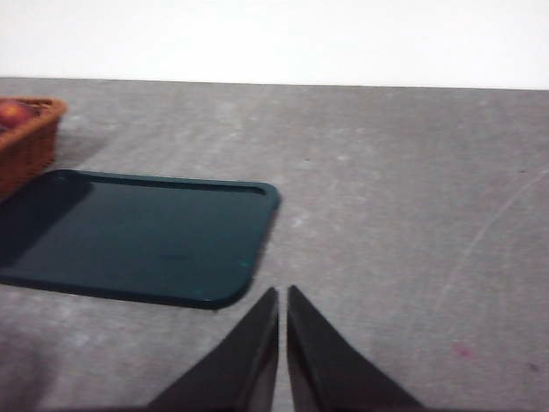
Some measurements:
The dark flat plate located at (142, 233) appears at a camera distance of three hundred forty-eight millimetres.
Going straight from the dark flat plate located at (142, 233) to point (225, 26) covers four hundred fifty-nine millimetres.
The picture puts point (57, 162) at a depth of four hundred seventy-nine millimetres.
